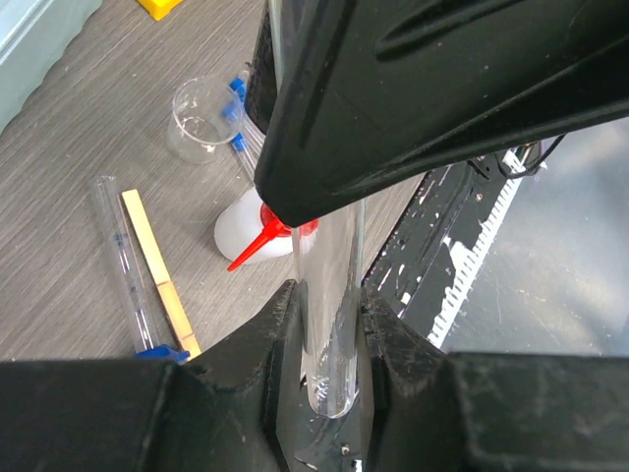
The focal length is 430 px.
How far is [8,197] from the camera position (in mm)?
348

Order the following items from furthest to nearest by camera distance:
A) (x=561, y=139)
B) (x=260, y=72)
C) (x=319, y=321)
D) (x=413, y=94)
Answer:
(x=561, y=139) → (x=319, y=321) → (x=260, y=72) → (x=413, y=94)

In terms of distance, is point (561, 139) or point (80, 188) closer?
point (80, 188)

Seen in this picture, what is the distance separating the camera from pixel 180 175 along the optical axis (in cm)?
40.4

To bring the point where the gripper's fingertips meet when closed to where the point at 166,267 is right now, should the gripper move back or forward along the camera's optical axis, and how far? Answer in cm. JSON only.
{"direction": "forward", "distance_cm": 23.9}

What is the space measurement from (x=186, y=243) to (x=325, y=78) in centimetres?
35.6

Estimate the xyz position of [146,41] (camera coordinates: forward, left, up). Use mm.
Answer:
(408, 158, 184)

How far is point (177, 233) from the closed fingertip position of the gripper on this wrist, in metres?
0.280

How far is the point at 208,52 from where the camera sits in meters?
0.431

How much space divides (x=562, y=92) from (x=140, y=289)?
1.200 ft

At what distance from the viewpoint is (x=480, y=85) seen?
69 millimetres

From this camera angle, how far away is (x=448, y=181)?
540 millimetres

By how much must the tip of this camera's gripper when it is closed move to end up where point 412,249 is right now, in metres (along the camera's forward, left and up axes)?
(0.354, -0.113, 0.003)

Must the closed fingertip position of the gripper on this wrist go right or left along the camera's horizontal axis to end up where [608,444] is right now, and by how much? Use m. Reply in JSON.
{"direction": "right", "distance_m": 0.017}

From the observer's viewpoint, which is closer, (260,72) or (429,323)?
(260,72)

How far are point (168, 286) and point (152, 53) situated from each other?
221 millimetres

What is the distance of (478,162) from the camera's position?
559mm

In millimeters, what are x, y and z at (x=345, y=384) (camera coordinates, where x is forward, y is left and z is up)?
(139, -10, -49)

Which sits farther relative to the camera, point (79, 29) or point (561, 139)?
point (561, 139)

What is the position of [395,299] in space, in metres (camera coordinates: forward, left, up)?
(0.484, -0.093, -0.073)

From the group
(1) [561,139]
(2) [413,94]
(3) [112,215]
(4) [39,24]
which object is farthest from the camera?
(1) [561,139]

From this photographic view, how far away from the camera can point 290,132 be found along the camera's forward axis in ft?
0.230

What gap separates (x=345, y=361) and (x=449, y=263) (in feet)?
1.376

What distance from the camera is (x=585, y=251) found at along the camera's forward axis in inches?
25.03

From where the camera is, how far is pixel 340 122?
0.232 feet

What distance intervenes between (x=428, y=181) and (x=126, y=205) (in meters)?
0.345

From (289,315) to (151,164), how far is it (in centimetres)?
32.6
